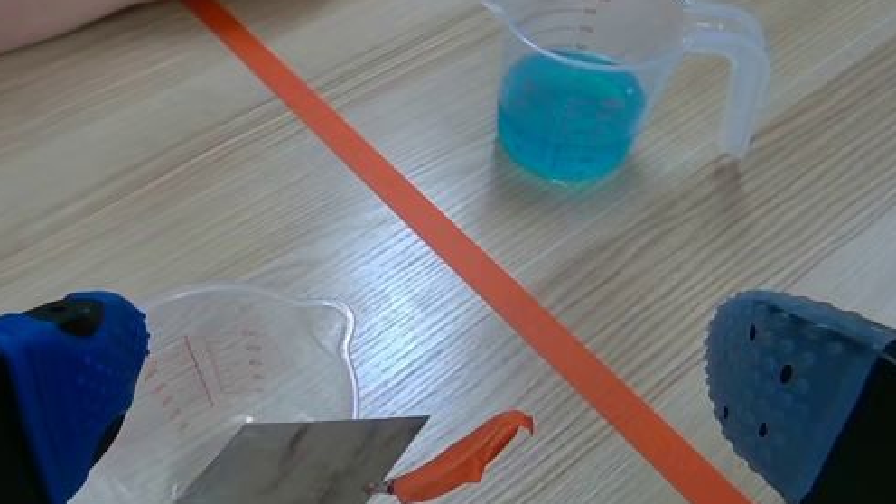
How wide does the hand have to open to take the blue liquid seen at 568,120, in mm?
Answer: 71mm
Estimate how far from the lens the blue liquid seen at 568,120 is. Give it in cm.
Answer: 34.8cm
